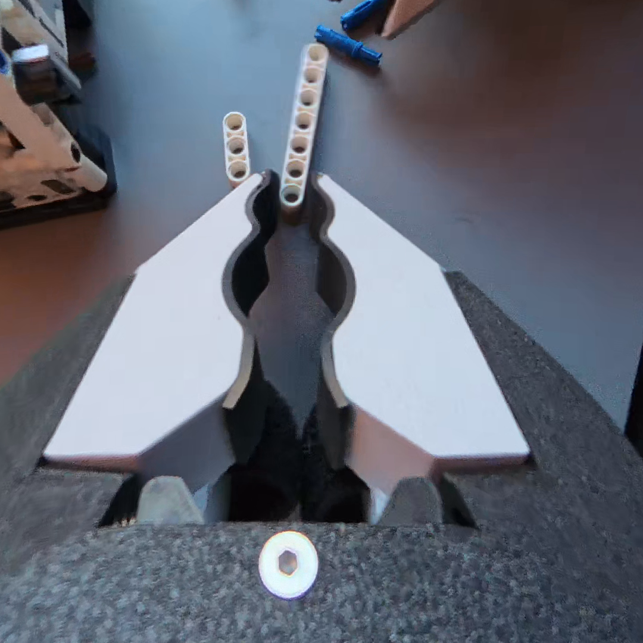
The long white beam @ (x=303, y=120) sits 14.3 centimetres from the camera.
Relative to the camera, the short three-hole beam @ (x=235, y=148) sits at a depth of 14.5 centimetres.
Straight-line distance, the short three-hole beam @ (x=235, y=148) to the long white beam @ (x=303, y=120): 2.4 centimetres.
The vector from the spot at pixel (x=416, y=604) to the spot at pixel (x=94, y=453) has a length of 4.3 centimetres.
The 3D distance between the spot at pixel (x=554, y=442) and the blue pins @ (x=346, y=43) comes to 13.2 centimetres.
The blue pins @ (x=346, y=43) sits 14.4 centimetres from the camera.
